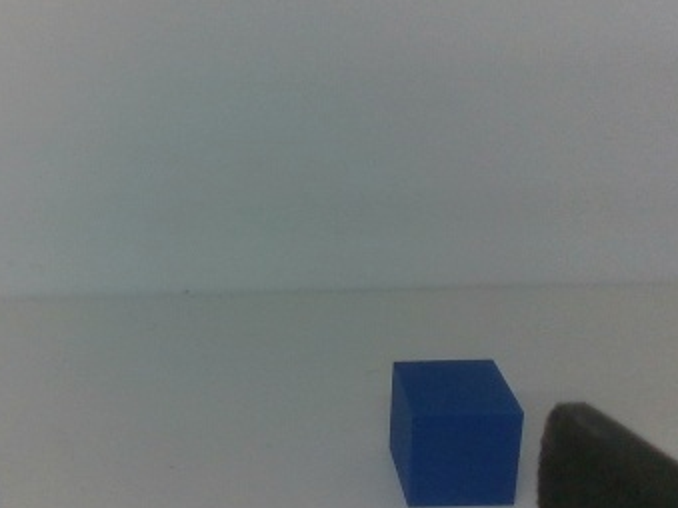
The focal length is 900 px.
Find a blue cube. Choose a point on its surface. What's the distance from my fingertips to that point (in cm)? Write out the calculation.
Where the fingertips would meet: pixel (263, 484), depth ≈ 11.9 cm
Blue cube: pixel (455, 405), depth ≈ 41.8 cm
Ahead = object depth − fingertip depth = 41.8 − 11.9 = 29.9 cm
Right of the fingertips ≈ 9.8 cm
Down from the fingertips ≈ 4.1 cm
Straight-line distance = √(ahead² + right² + down²) = √(29.9² + 9.8² + 4.1²) = 31.7 cm
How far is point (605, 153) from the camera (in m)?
0.620
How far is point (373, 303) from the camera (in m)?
0.635
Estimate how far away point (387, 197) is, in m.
0.631
